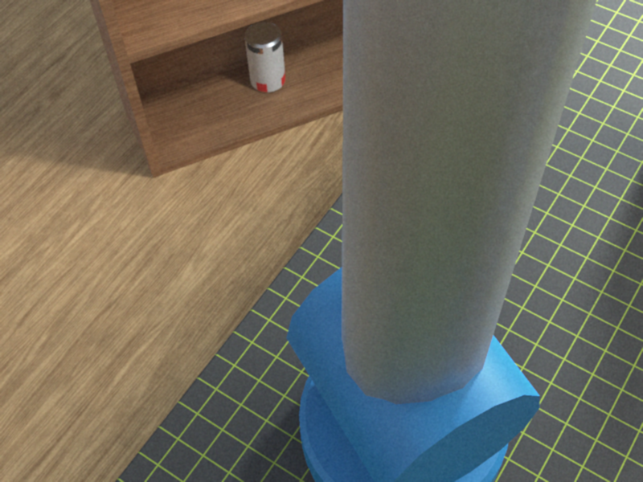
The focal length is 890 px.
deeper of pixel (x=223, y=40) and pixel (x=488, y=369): Pixel (x=223, y=40).
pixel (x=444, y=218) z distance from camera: 331 mm.
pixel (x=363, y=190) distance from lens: 345 mm.
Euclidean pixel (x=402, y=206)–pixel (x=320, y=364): 203 mm.
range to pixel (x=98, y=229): 1539 mm.
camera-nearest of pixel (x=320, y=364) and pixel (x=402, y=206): Pixel (x=402, y=206).
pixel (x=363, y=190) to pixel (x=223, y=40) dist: 1362 mm.
